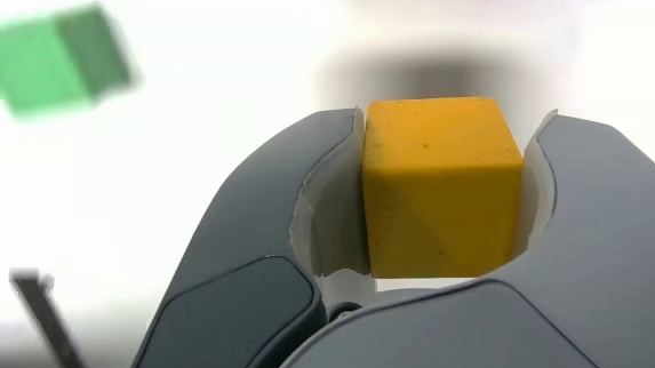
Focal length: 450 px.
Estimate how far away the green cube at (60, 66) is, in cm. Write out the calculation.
Actual span: about 3.8 cm
Edge pixels: (48, 17), (70, 104)
Span in pixels = sqrt((70 - 48)^2 + (104 - 17)^2) = 90 px
Distance = focal length * actual span / span in pixels = 450 * 3.8 / 90 = 19.0 cm
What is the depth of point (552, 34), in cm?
23.2
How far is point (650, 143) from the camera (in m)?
0.266
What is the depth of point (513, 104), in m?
0.251
